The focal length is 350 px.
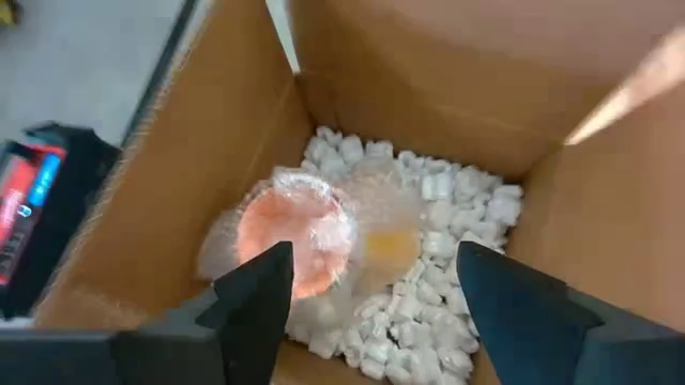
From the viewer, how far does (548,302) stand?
6.8cm

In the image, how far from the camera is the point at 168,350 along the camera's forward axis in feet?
0.144

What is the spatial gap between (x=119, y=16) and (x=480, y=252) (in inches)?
24.19

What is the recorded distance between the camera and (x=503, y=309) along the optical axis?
81 millimetres

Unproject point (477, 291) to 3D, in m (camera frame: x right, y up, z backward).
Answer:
(0.036, -0.026, -0.093)

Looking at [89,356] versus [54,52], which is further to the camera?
[54,52]

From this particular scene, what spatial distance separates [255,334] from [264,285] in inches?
0.42

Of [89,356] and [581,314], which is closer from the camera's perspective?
[89,356]

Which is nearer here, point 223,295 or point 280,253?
point 223,295

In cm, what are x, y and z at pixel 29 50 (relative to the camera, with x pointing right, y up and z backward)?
(-45.6, 21.0, -49.5)

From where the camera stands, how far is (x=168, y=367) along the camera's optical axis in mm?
44

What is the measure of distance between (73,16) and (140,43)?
132 millimetres

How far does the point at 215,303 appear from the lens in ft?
0.215

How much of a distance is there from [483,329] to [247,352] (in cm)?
6.0

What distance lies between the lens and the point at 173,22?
487mm

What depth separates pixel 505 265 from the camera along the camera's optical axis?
0.278ft

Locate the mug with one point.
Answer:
(294,231)

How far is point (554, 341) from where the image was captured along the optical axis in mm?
65
